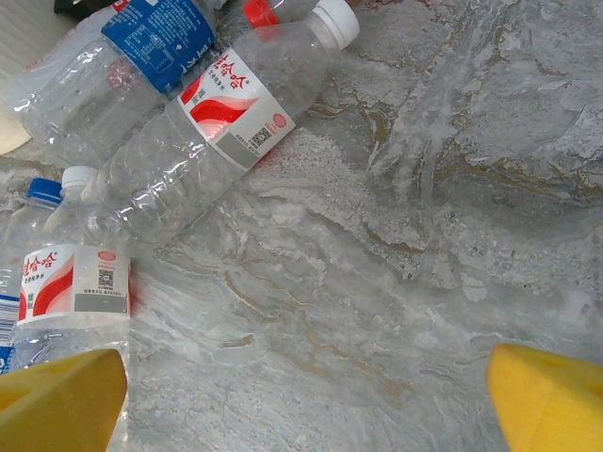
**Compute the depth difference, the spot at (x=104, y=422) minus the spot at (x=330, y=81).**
Approximately -19 cm

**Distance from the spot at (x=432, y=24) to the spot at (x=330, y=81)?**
Approximately 8 cm

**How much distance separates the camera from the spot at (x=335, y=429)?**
Approximately 21 cm

